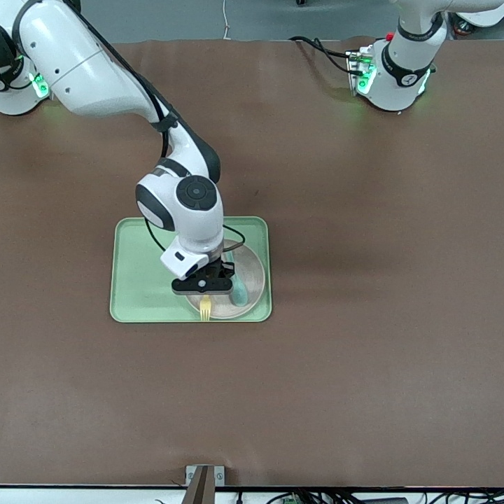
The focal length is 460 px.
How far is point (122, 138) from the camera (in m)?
1.271
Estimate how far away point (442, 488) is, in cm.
95.7
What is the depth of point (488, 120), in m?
1.275
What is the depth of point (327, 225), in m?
1.169
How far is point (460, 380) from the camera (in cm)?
102.9
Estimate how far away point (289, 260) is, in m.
1.136
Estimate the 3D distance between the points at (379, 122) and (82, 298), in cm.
91.9
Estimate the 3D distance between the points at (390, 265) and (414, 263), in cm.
5.8
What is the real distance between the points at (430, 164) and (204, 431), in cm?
89.4
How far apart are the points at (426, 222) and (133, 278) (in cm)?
74.9
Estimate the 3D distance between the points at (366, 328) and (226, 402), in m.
0.366
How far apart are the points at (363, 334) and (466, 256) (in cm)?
33.4
